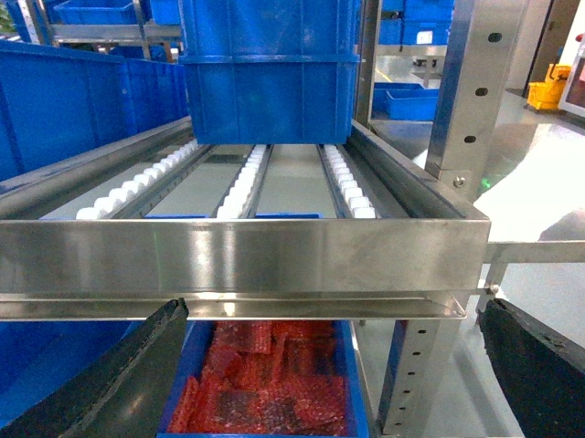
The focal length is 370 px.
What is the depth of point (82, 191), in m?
0.499
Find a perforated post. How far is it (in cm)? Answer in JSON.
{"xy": [462, 83], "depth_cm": 35.9}
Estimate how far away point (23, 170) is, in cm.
46.7
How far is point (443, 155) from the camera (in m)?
0.402
